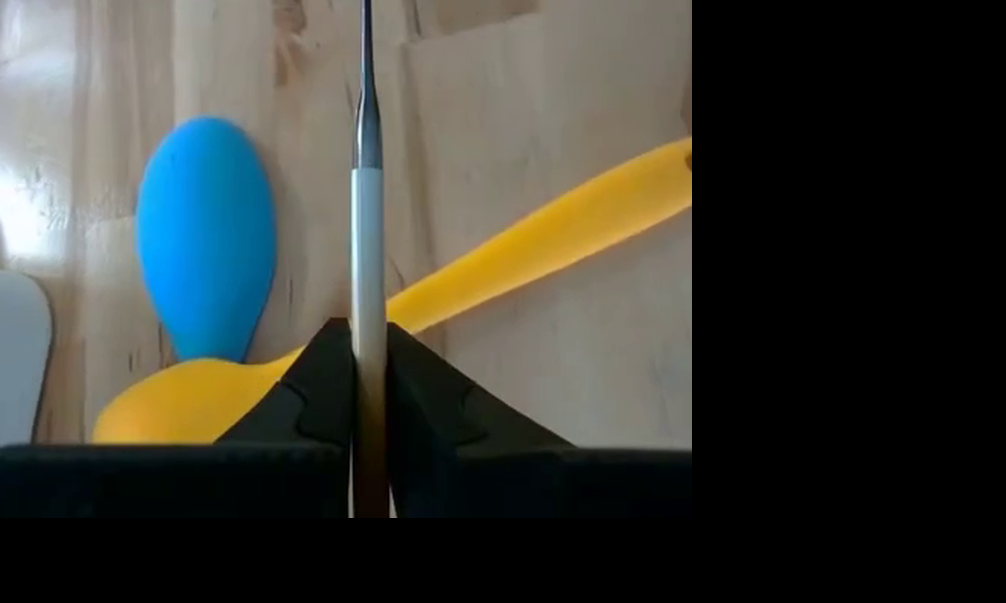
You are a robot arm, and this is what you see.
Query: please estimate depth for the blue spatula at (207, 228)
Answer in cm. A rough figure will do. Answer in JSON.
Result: {"answer_cm": 16}
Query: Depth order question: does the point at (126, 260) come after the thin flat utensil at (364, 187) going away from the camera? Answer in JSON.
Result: {"answer": true}
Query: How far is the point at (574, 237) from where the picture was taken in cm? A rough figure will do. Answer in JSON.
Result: {"answer_cm": 13}
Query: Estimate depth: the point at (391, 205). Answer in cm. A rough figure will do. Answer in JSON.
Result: {"answer_cm": 16}
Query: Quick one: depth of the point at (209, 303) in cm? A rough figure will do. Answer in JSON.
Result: {"answer_cm": 16}
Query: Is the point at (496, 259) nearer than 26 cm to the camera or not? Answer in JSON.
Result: {"answer": true}
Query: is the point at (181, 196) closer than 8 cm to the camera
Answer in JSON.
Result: {"answer": false}
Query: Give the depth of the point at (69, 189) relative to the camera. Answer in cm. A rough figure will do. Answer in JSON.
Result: {"answer_cm": 20}
